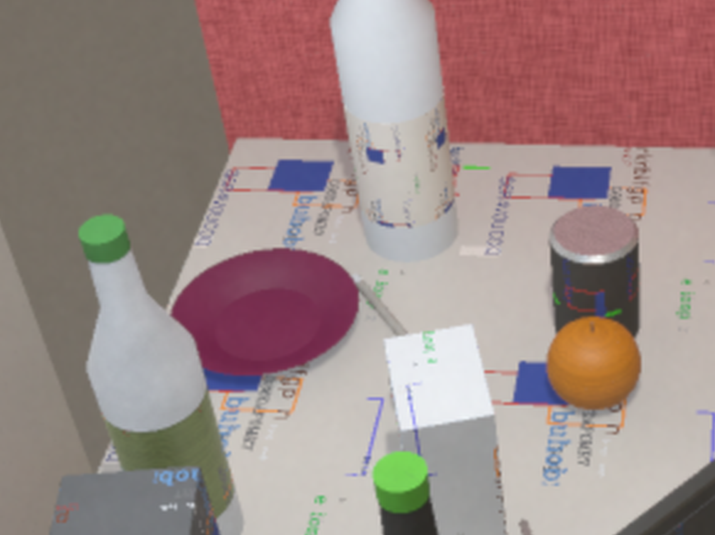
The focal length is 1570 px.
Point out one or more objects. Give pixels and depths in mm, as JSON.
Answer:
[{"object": "bottle", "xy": [394, 104], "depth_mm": 1341}, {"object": "can", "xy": [595, 266], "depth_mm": 1258}]

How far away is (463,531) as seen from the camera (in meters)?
1.116

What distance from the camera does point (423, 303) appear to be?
1.406 meters

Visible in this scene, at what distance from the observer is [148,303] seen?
1.084 meters

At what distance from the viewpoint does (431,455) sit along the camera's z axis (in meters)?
1.062

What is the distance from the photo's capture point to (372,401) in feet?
4.329
